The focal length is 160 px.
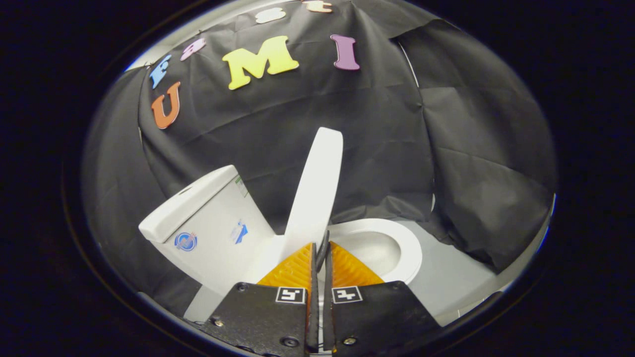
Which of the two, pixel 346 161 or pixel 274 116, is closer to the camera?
pixel 274 116

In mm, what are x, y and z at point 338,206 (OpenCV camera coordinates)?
(118, 203, 1118)

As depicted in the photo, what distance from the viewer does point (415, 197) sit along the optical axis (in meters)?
1.027

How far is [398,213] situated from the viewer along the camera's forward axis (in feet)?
3.556

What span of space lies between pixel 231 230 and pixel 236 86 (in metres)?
0.814

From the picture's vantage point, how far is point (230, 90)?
625mm

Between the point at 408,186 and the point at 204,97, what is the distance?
1465 millimetres

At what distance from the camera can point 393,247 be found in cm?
43.6

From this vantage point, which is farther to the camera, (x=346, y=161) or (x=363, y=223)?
(x=346, y=161)

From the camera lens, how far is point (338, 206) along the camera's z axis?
1.120 meters

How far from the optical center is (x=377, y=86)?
2.339 feet

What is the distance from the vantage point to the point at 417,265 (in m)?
0.312

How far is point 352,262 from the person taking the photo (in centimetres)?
10.3

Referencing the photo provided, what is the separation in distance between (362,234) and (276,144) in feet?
2.270

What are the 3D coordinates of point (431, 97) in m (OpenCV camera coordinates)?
(0.577, -0.506, 0.570)

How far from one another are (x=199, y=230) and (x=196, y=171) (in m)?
0.845

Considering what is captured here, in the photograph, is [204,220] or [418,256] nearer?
[204,220]
